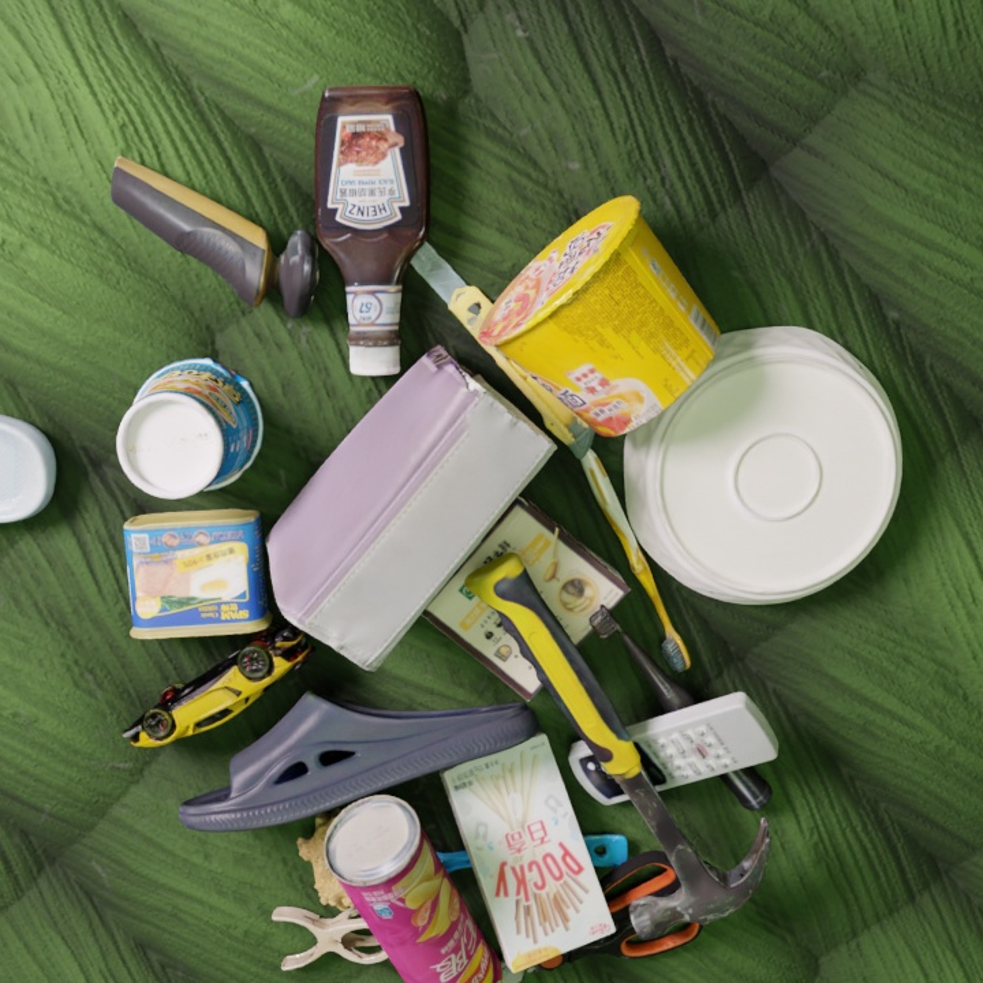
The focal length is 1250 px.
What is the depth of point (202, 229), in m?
0.842
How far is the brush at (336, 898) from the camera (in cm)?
96.5
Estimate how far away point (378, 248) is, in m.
0.850
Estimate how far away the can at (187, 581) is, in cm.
91.2
